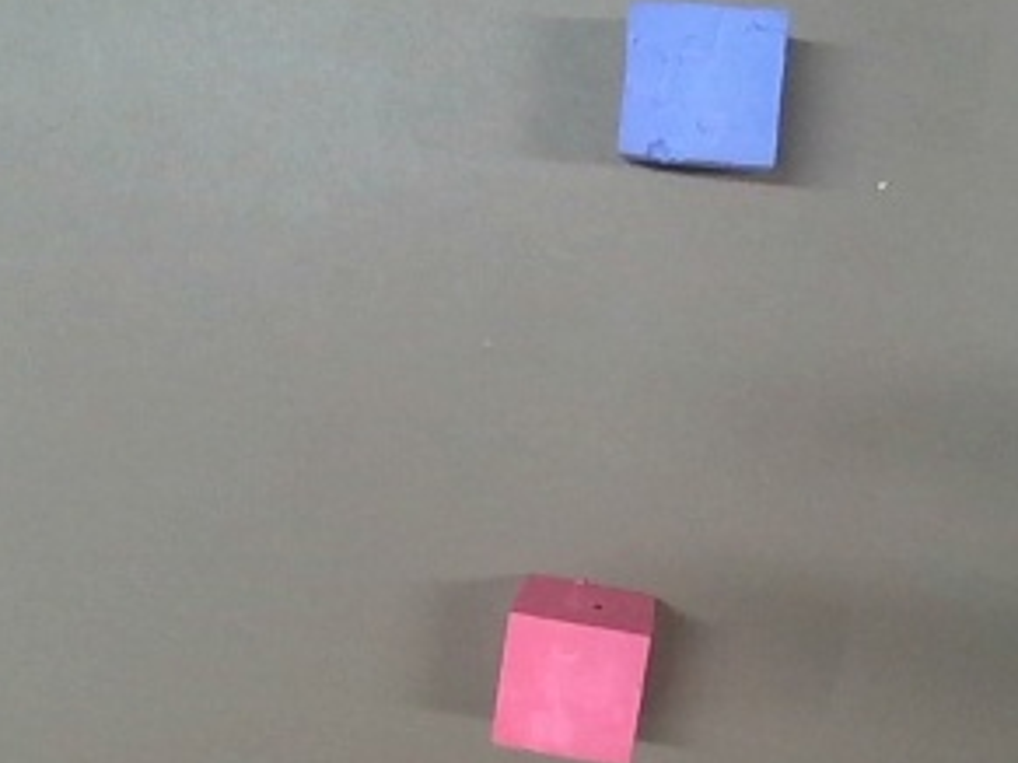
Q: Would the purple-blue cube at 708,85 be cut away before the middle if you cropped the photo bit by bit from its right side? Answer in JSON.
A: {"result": "yes"}
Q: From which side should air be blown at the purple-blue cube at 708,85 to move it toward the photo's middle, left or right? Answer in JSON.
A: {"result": "right"}
